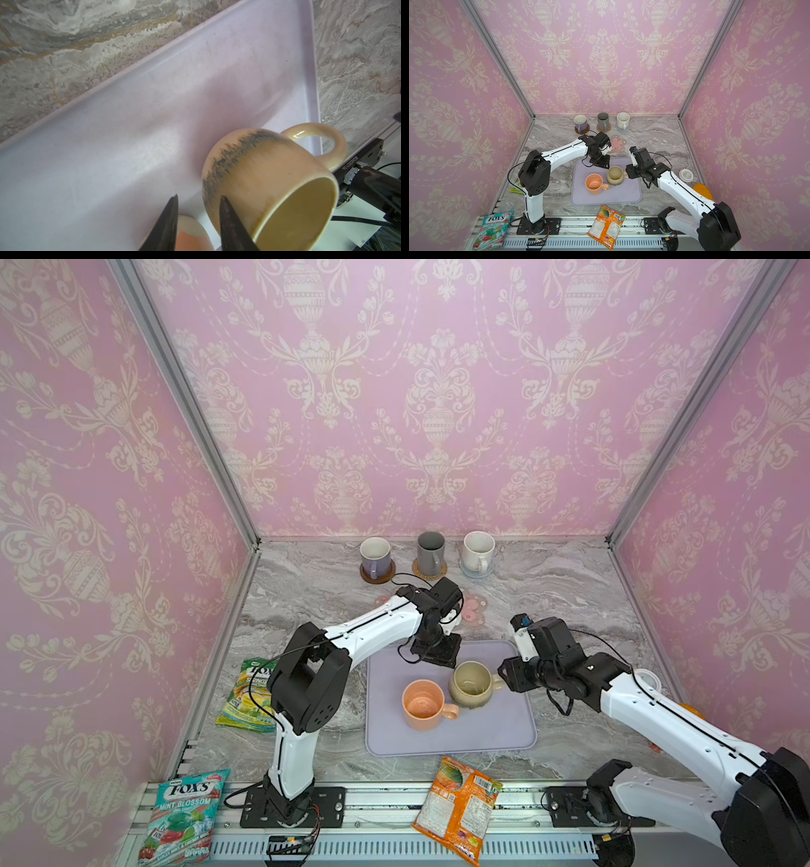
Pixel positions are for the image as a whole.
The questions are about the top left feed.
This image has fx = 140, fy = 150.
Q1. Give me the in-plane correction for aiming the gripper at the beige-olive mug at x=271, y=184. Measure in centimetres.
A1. right by 4.4 and up by 1.9

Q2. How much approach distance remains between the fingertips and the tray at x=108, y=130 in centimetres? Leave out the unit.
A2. 4.3

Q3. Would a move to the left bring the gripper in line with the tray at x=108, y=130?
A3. Yes

